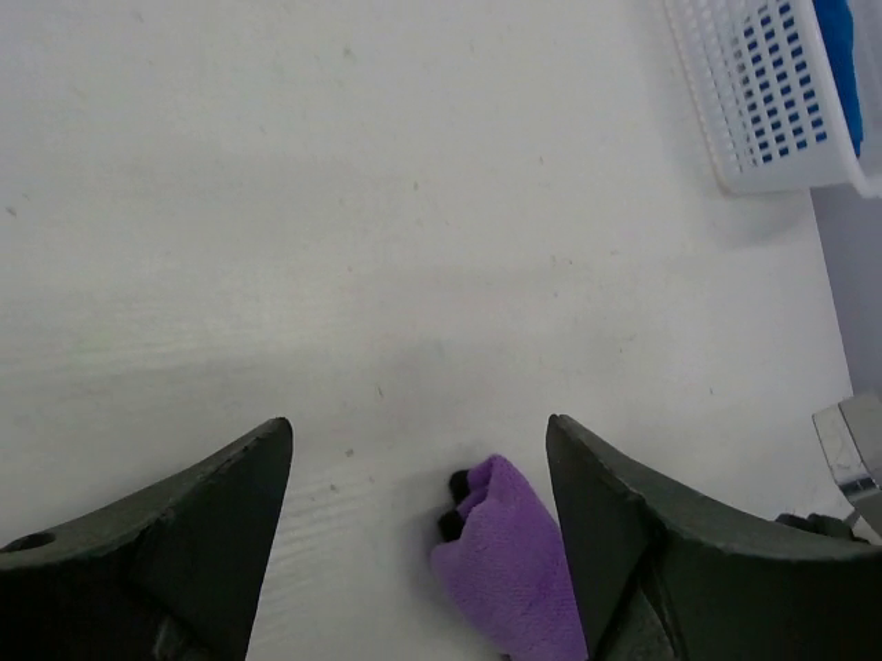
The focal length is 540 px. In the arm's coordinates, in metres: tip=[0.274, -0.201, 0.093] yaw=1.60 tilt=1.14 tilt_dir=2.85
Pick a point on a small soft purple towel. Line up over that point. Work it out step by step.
Small soft purple towel: at (503, 572)
Going straight down, the gripper lands at: (306, 429)
Error right in the image ≈ 0.067 m
Error up in the image ≈ -0.055 m
Image right, in the arm's axes = (cos(yaw), sin(yaw)) = (cos(1.60), sin(1.60)) = (-0.029, 1.000)
Image up, in the arm's axes = (-sin(yaw), cos(yaw)) = (-1.000, -0.029)
Move = error right × image right + error up × image up = 0.067 × (-0.029, 1.000) + (-0.055) × (-1.000, -0.029) = (0.053, 0.069) m
Target = tip + move = (0.274, -0.201) + (0.053, 0.069) = (0.327, -0.132) m
Distance to move = √(0.053² + 0.069²) = 0.087 m
Already lined up (within 0.02 m)? 0.087 ≥ 0.02, so no
